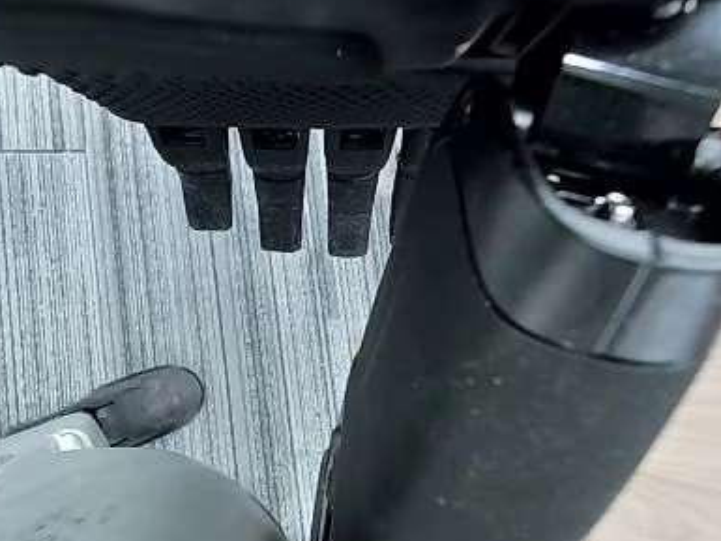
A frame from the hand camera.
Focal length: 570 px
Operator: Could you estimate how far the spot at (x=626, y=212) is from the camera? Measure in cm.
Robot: Close to 5.9 centimetres.
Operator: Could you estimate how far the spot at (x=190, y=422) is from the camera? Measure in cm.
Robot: Close to 54.4 centimetres.
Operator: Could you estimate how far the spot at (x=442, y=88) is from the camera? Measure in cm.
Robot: Close to 7.9 centimetres.
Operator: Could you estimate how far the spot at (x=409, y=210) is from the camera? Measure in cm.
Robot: Close to 6.7 centimetres.
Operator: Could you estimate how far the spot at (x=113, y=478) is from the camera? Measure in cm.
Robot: Close to 10.4 centimetres.
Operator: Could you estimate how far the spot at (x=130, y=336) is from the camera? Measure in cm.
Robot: Close to 53.2 centimetres.
